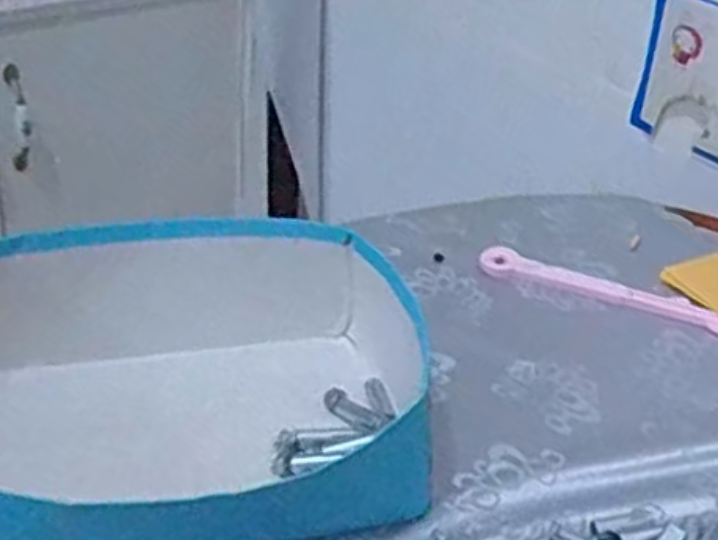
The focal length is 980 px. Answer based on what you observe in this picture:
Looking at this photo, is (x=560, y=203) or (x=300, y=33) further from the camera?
(x=300, y=33)

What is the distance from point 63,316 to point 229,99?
789 mm

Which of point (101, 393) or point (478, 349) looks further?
point (478, 349)

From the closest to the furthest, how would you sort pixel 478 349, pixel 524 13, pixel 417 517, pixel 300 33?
1. pixel 417 517
2. pixel 478 349
3. pixel 524 13
4. pixel 300 33

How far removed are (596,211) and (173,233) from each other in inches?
16.39

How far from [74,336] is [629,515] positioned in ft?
1.270

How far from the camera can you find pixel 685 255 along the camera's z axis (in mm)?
869

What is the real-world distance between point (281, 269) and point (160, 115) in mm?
721

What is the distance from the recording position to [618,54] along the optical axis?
1028 millimetres

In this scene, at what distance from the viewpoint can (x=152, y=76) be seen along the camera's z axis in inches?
53.20

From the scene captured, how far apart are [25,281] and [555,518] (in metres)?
0.375

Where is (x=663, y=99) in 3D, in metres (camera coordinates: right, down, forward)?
(0.312, -0.174, 0.972)

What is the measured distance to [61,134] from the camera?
4.265 feet

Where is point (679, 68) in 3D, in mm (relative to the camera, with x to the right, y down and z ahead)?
(320, -201, 943)

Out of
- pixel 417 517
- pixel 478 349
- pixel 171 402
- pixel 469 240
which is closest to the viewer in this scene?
pixel 417 517

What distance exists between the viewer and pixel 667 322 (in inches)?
30.85

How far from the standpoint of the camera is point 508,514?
60.4 centimetres

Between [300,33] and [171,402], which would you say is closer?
[171,402]

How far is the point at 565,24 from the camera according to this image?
3.592 feet

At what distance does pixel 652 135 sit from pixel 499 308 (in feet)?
1.089

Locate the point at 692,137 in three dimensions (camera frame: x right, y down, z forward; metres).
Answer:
(0.338, -0.134, 0.964)

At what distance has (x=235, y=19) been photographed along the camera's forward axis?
1.373m

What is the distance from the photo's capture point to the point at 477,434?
0.666 m
